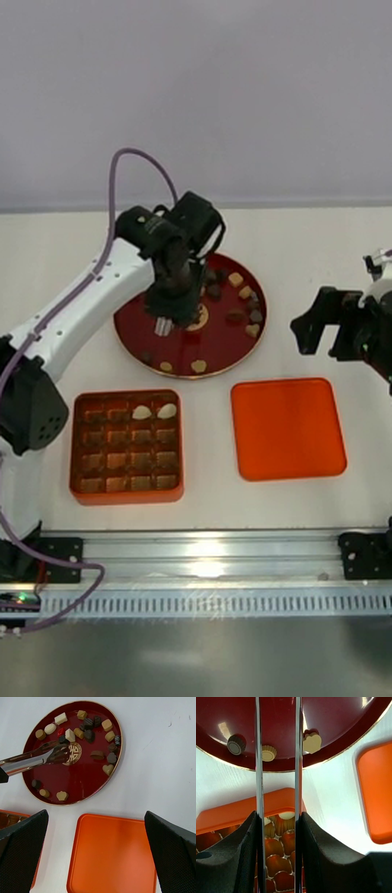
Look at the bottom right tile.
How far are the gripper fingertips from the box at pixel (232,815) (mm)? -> 165
